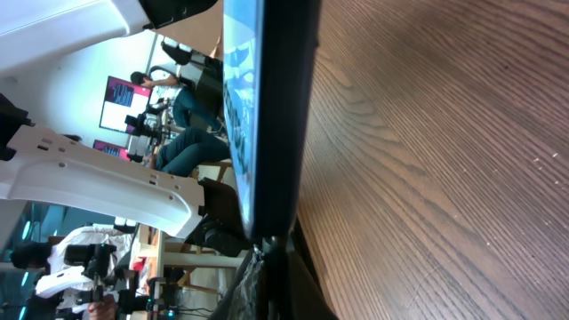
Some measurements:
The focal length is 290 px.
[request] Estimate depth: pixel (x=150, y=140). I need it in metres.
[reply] 2.997 metres
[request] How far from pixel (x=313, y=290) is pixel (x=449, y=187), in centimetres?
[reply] 24.7 centimetres
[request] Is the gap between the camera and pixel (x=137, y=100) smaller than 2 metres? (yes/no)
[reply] no
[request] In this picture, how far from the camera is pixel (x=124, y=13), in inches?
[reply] 7.7 inches
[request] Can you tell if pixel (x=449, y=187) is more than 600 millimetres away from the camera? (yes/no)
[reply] no
